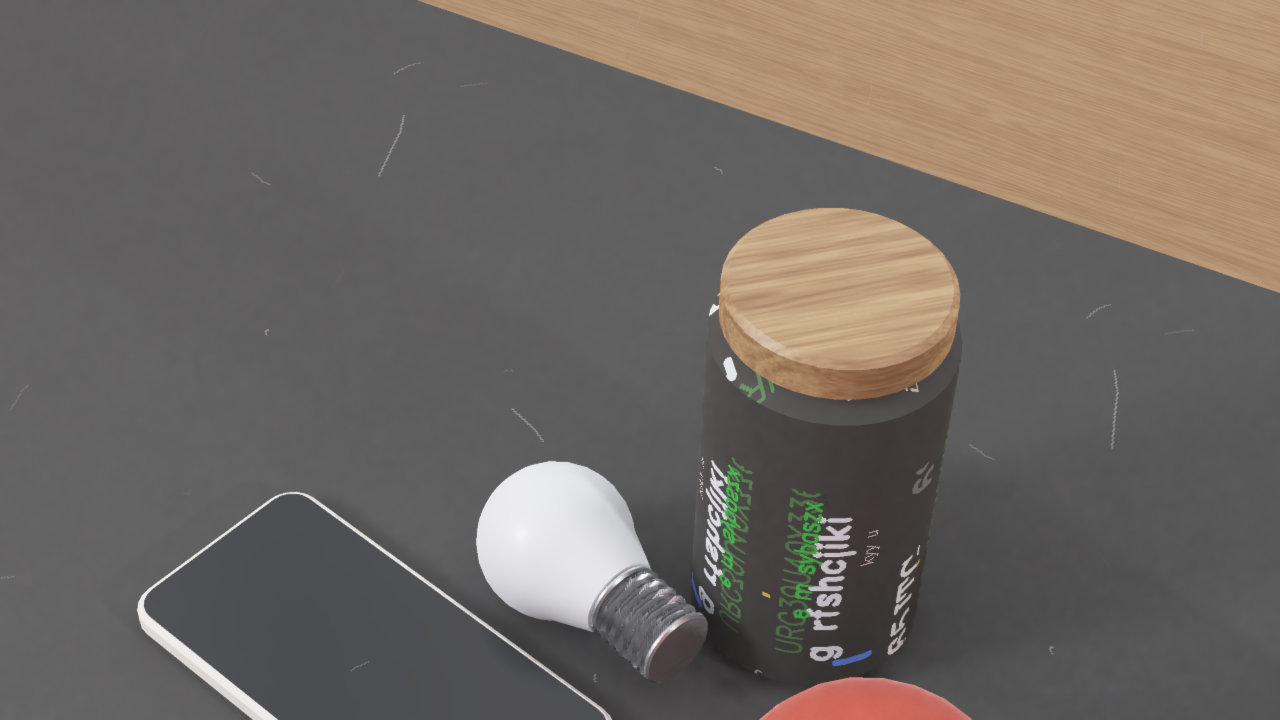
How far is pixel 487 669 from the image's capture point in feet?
2.197

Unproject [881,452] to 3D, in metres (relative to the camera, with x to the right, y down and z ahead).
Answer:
(0.066, 0.025, 0.603)

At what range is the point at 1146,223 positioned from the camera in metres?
2.104

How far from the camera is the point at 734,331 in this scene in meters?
0.597

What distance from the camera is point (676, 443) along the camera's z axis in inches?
29.53

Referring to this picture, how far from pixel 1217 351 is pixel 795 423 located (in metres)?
0.255

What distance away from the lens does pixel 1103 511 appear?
73.3 cm

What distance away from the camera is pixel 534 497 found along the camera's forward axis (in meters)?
0.667

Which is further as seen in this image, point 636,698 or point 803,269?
point 636,698

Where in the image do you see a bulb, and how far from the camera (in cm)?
[584,566], 66.0 cm

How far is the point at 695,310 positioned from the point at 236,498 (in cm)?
17.9

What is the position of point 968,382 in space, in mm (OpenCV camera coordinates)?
(115, 8, 775)

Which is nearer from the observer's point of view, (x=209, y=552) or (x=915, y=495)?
(x=915, y=495)

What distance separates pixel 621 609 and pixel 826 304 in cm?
12.0

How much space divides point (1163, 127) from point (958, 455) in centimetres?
154.1

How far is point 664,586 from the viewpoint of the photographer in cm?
66.6

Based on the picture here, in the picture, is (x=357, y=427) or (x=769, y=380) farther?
(x=357, y=427)

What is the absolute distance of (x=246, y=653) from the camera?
0.672 meters
